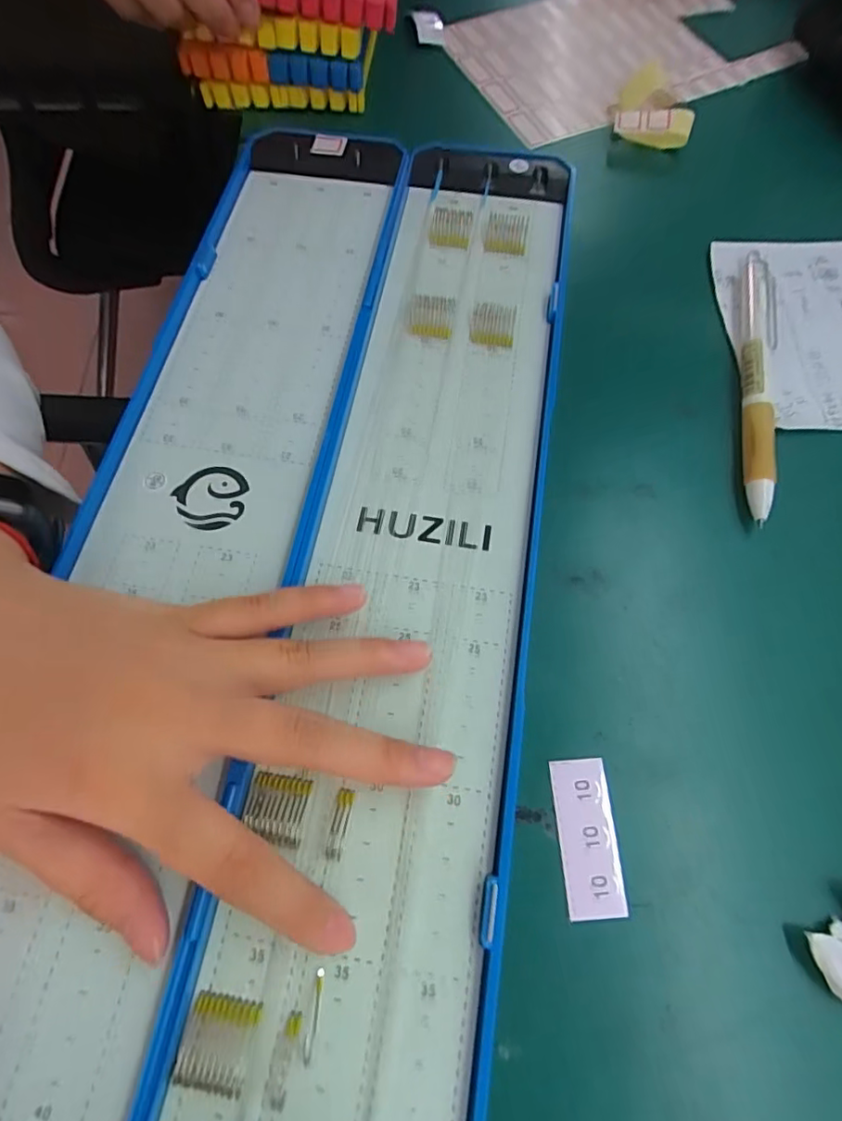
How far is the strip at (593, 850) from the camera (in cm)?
17.9
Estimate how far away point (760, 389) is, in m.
0.238
